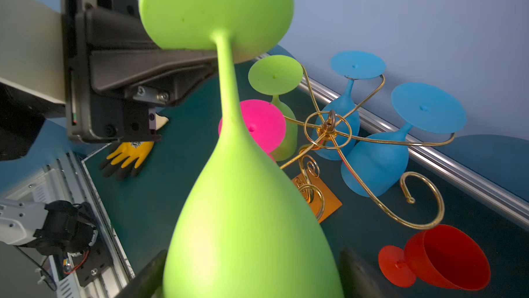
Tell me the distance from the camera to the red cup at (442, 257). I need it in m.
0.347 metres

What's the sideways correction so the jaws line up with the red cup at (442, 257) in m?
right: 0.339 metres

